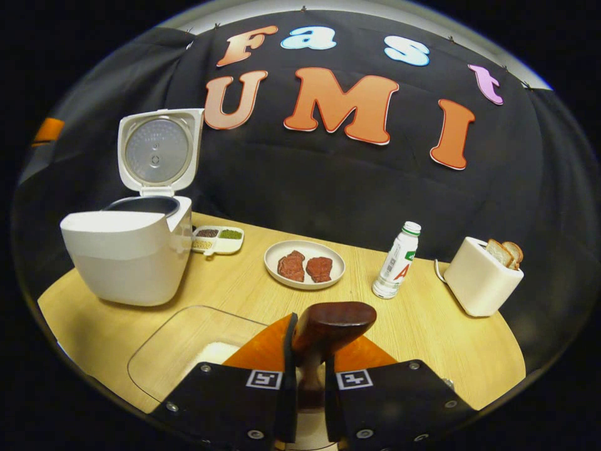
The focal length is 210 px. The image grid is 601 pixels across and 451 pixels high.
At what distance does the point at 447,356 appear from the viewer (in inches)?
8.41

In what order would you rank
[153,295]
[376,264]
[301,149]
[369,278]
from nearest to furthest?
[153,295], [369,278], [376,264], [301,149]

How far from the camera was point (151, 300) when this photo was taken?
9.74 inches

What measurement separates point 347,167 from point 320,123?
195 millimetres

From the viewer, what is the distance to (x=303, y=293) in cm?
40.3

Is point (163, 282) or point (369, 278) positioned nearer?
point (163, 282)

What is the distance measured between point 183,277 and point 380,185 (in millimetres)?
642

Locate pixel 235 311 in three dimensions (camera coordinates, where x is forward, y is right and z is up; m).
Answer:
(0.324, -0.120, -0.176)

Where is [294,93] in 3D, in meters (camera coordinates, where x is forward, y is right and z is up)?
(0.566, -0.026, 0.533)

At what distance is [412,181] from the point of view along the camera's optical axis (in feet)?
1.90

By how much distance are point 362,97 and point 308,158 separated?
31.3cm

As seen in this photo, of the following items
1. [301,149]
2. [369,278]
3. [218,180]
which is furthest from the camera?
[218,180]

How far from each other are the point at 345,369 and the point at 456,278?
0.54m

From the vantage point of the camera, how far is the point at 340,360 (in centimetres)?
8.1

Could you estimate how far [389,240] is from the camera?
0.68 metres

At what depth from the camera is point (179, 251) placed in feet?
1.11

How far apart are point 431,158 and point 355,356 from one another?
2.262ft

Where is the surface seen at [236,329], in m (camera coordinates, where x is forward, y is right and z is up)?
(0.275, -0.105, -0.190)

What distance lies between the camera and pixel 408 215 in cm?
62.7

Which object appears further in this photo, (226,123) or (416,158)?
(226,123)

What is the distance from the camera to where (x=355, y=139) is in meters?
0.58

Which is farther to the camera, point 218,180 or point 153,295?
point 218,180

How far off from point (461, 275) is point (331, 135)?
62.5cm
